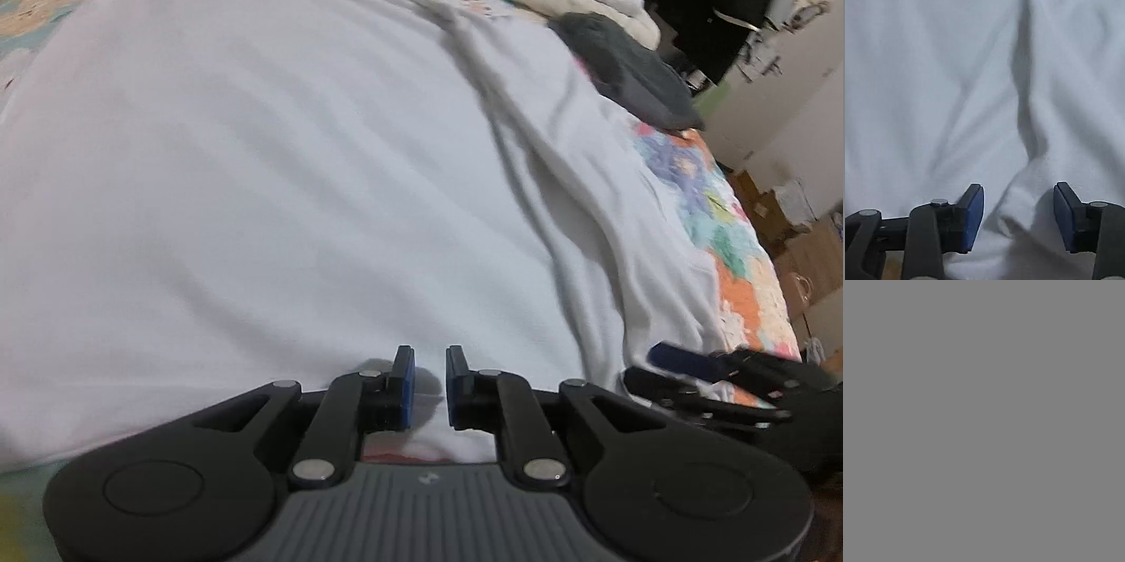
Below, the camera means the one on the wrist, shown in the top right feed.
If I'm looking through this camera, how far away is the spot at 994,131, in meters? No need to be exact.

The spot at 994,131 sits about 0.20 metres away.

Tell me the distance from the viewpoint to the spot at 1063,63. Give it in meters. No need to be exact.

I'd say 0.23 metres.

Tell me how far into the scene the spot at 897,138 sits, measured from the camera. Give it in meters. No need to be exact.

It's about 0.20 metres away.

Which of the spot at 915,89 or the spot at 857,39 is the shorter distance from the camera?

The spot at 915,89 is closest.

